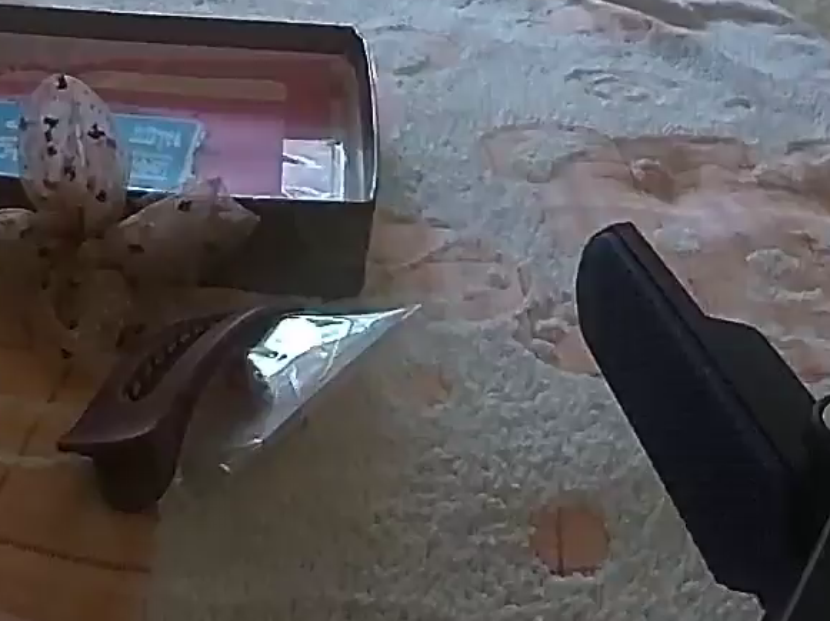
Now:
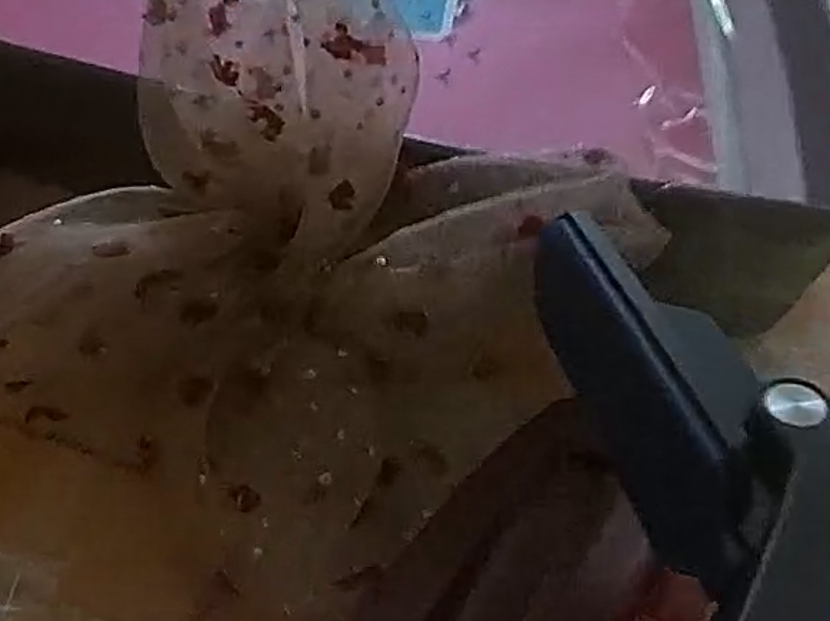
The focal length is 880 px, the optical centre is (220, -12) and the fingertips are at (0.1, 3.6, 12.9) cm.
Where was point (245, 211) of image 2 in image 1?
[62, 209]
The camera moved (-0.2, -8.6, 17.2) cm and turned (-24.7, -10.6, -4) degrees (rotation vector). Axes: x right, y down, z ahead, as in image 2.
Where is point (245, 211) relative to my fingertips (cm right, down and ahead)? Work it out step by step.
Same point in image 1: (62, 209)
Lens distortion: small
With the camera's turn undone = (62, 209) rotated by (24.7, 10.6, 4) degrees = (228, -184)
Parallax in y = -184 - 211 = -395 px
Pixels from centre = -184 - (-12) = -172 px
Depth = (focal length * move down - pixels from centre * move ahead) / parallax = (880 * (-8.6) - (-172) * 17.2) / (-395) = (-7568 - (-2958.4)) / (-395) = -4609.6 / (-395) = 11.7 cm
Right of the camera = (x - centre x) * depth / focal length = (245 - 220) * 11.7 / 880 = 0.3 cm
Down from the camera = (y - centre y) * depth / focal length = (211 - (-12)) * 11.7 / 880 = 3.0 cm
Offset = (right, down, depth) - fingertips = (0.3, 3.0, 11.7) - (0.1, 3.6, 12.9) = (0.2, -0.6, -1.2) cm
Between the fingers? yes
